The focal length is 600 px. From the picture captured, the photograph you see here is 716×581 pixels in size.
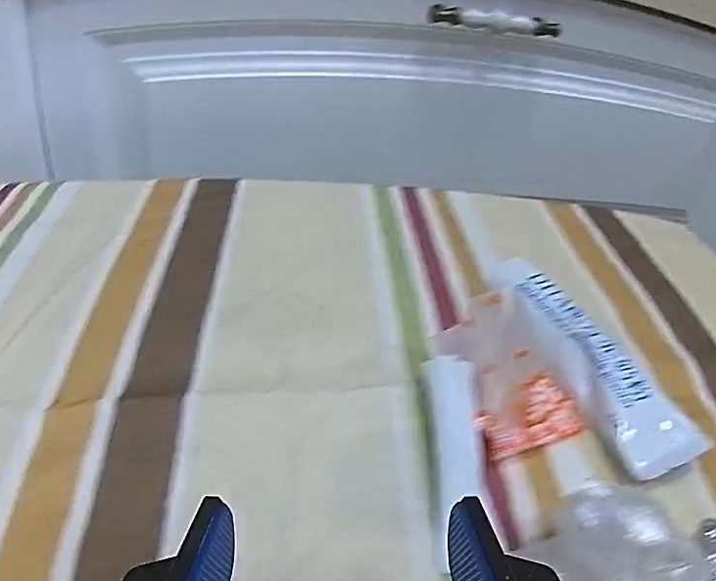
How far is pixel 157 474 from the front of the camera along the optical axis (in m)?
0.212

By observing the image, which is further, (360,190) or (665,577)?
(360,190)

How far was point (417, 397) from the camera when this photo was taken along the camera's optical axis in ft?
0.847

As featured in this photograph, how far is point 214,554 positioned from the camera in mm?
102

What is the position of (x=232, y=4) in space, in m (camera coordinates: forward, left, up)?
(0.447, 0.099, 0.236)

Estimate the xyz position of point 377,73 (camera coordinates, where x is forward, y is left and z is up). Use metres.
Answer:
(0.505, -0.018, 0.190)

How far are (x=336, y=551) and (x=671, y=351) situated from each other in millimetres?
218

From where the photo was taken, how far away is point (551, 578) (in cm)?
8.6

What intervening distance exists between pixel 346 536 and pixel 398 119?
41.3 cm

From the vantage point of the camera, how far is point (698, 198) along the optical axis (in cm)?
63.6

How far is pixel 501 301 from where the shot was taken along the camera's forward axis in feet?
0.814

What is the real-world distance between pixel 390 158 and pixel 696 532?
0.425m

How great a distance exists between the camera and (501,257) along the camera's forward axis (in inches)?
14.42

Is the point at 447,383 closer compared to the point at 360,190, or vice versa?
the point at 447,383

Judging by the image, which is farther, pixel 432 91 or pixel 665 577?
pixel 432 91

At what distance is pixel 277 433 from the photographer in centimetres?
23.5

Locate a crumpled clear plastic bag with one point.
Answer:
[621, 556]

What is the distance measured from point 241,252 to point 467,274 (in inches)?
5.17
